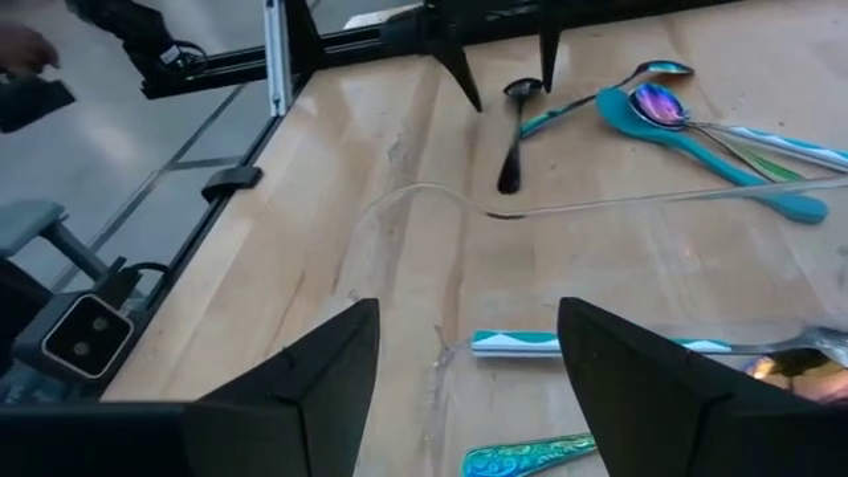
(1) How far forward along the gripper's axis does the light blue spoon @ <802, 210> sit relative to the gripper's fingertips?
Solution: 14.9 cm
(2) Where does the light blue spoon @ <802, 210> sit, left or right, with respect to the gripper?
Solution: right
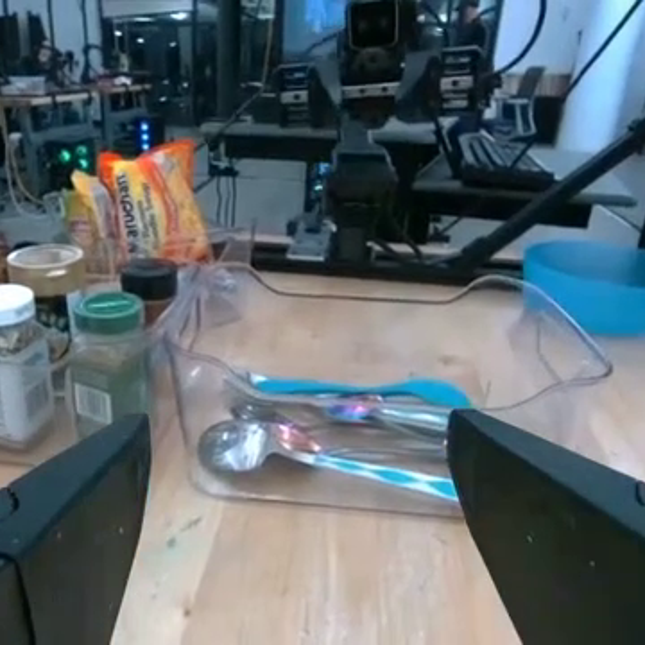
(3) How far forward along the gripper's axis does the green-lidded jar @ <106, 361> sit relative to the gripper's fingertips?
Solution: 23.8 cm
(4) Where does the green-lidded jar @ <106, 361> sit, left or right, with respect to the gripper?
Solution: left
